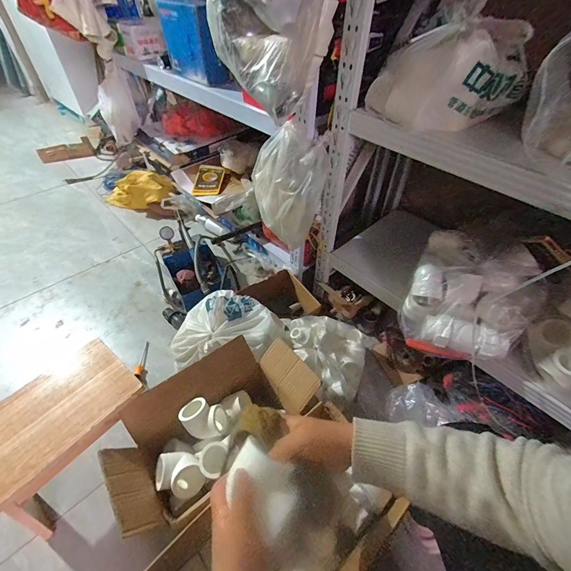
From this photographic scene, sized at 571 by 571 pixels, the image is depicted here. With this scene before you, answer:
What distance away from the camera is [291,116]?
0.735 meters

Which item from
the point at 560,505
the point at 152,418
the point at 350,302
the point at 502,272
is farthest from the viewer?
the point at 350,302

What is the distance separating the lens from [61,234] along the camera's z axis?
1476 mm

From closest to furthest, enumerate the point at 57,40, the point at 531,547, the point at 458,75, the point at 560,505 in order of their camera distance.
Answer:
the point at 560,505
the point at 531,547
the point at 458,75
the point at 57,40

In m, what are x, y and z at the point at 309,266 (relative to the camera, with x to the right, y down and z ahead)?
(0.088, -0.068, 1.100)

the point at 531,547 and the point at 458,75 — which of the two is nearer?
the point at 531,547

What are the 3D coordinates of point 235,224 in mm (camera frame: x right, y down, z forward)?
(-213, -261, 1278)

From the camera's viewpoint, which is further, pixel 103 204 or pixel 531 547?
pixel 103 204

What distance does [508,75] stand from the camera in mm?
528

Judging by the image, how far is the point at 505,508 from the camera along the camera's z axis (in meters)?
0.302

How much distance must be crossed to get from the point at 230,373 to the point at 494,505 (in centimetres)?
59.5

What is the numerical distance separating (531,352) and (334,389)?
489 mm

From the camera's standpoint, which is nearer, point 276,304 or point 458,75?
point 458,75

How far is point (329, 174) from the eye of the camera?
824mm

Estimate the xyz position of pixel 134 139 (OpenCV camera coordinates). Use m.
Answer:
(-0.759, -0.737, 1.515)

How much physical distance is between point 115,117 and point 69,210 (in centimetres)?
54.9

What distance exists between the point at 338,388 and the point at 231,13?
84.0cm

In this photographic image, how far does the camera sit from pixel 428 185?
1.047 m

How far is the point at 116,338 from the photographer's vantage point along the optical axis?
3.417 ft

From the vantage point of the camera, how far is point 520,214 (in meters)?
0.825

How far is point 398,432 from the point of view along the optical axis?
0.368m

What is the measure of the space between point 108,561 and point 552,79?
1266 mm

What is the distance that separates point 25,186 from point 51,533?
187.5 cm
